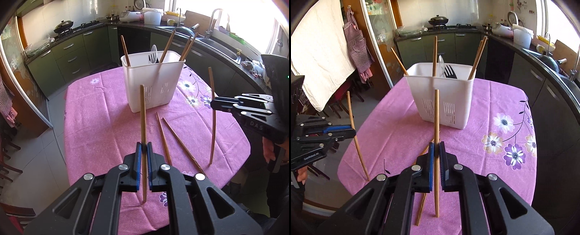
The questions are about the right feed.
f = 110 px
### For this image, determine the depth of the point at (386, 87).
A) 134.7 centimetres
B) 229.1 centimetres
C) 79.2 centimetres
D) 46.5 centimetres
A

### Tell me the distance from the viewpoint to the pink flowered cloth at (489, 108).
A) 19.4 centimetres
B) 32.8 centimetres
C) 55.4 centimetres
B

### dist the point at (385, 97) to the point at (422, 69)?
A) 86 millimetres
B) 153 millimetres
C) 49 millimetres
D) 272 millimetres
D

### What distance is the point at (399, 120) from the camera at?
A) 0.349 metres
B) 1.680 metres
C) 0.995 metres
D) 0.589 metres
A

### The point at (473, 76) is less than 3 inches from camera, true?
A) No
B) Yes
A

